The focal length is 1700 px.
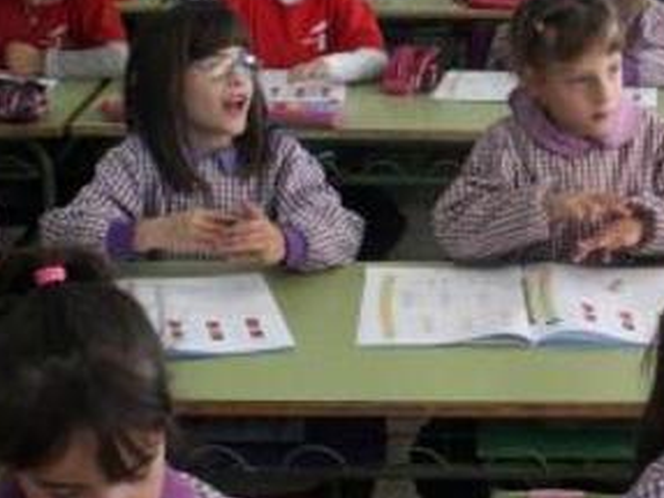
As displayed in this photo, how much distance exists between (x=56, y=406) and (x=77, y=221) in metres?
1.37

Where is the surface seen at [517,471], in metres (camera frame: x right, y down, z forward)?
(0.27, 0.32, 2.43)

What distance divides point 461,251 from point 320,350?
1.52 ft

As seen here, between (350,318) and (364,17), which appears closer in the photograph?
(350,318)

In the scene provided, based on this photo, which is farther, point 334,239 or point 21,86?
point 21,86

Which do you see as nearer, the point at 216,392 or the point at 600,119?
the point at 216,392

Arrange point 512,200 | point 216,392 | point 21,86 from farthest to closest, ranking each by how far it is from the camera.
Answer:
point 21,86, point 512,200, point 216,392

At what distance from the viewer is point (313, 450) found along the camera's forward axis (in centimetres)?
249

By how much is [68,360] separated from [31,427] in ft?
0.21

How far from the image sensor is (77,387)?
4.63 ft

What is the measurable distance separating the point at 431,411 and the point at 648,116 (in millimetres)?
908

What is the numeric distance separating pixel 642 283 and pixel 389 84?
1506 mm

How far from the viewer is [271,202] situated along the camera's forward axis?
9.32 ft

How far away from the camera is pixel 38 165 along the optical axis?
3913 mm

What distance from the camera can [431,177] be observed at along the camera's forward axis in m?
3.84

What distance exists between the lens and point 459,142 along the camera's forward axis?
147 inches

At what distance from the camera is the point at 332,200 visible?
2.85 metres

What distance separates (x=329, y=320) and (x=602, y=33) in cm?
66

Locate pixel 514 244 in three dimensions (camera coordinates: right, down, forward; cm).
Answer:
(29, -1, 271)

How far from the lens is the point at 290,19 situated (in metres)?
4.37

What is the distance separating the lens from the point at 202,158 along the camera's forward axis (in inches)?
112

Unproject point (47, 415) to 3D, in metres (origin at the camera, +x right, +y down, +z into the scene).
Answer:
(-0.24, 0.14, 1.41)

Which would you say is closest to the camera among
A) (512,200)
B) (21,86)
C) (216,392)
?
(216,392)
